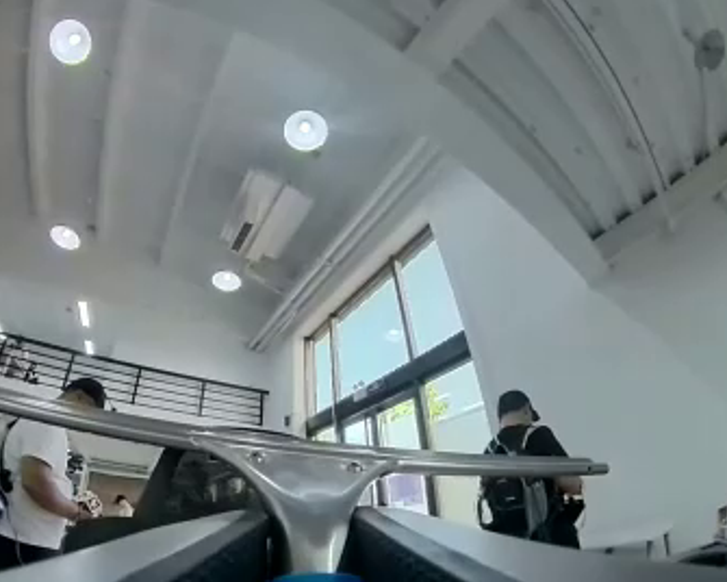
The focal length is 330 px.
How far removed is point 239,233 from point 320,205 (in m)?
1.410

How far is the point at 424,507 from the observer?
3.016m

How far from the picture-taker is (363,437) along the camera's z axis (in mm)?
4171

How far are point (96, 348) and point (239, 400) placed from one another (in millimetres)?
2804

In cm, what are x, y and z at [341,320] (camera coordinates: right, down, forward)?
(-36.1, 49.2, 554.4)

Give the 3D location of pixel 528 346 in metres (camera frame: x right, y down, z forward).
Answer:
(1.356, 0.414, 2.586)

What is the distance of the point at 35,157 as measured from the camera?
3526 millimetres

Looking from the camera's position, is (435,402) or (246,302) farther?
(246,302)

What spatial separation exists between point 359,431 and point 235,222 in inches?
138.90

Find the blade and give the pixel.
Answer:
(268, 441)

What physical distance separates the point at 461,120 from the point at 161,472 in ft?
5.080

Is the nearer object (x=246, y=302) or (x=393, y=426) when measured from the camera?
(x=393, y=426)

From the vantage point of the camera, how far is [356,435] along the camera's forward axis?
4294 millimetres

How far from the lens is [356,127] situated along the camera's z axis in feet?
14.369

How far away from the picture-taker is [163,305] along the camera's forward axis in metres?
5.475

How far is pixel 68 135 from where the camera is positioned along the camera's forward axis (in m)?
3.692

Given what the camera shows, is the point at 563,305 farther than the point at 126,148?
No

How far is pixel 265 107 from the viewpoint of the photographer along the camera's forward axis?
408.9cm
